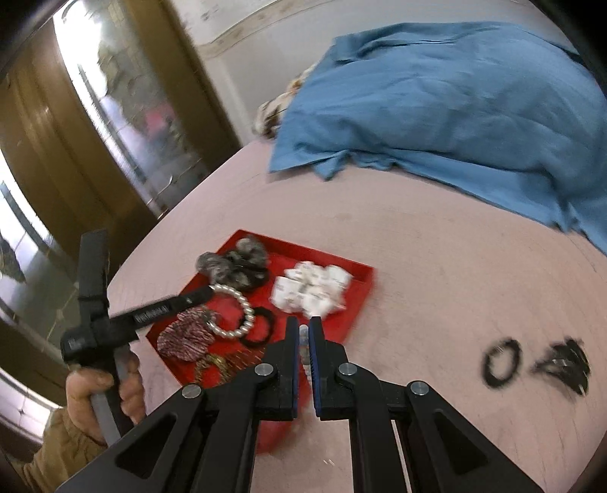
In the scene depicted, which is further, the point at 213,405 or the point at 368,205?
the point at 368,205

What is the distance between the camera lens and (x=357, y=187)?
424 millimetres

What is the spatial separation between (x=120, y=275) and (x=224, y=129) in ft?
2.911

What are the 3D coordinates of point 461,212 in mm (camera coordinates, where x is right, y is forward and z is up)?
(264, 307, 80)

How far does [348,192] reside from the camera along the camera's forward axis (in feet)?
1.384

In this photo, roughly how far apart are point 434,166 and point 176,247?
576 mm

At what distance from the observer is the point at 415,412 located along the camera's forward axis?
2.08 inches

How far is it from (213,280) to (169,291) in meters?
0.161

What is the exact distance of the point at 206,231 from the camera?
47.9cm

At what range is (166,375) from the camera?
0.264m

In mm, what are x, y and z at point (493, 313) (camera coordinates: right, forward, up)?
(227, 197, -61)

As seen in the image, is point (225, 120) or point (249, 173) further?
point (225, 120)

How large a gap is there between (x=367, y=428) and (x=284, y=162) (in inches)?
21.95

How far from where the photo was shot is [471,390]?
0.159 m

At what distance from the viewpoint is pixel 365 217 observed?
0.364 m

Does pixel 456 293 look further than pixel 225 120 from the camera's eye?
No

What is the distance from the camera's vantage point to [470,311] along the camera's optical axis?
0.212 meters

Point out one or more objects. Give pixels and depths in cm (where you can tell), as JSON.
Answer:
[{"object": "blue shirt", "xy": [455, 106], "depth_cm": 27.5}, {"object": "red tray", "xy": [360, 292], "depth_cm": 23.9}, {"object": "dark clip", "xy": [565, 364]}, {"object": "black hair tie", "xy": [262, 330]}, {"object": "striped scrunchie", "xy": [190, 338], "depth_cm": 26.4}, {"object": "white scrunchie", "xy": [311, 288], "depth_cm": 25.5}]
